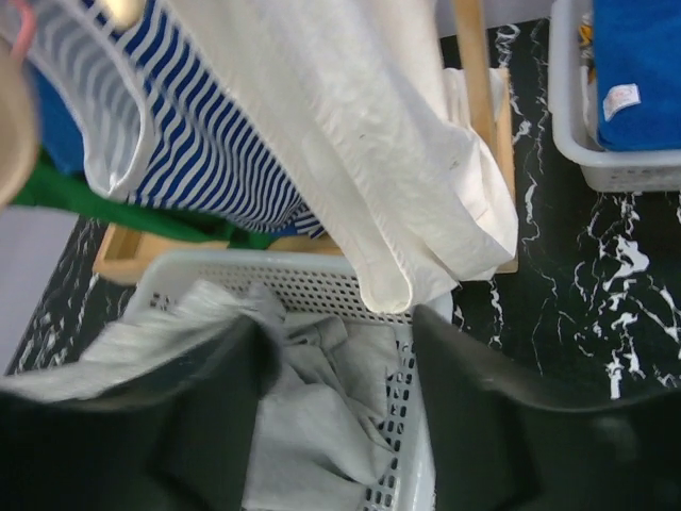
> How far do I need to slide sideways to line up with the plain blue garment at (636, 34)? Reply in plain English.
Just about 0.259 m right.
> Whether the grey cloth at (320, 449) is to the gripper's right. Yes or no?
no
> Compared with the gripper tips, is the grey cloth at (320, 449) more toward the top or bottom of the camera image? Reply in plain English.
The grey cloth at (320, 449) is closer to the bottom edge than the gripper tips.
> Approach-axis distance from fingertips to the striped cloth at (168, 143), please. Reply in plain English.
0.127 m more.
